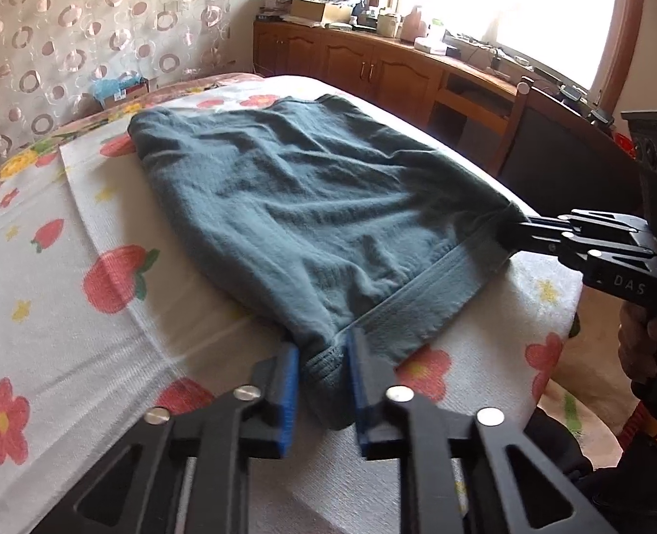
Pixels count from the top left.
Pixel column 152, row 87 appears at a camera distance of 131.2 cm.
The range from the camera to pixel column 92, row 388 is 9.7 cm.
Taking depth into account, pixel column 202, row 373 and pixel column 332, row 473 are 6.8 cm apart.
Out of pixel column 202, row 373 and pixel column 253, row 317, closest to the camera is pixel column 202, row 373.
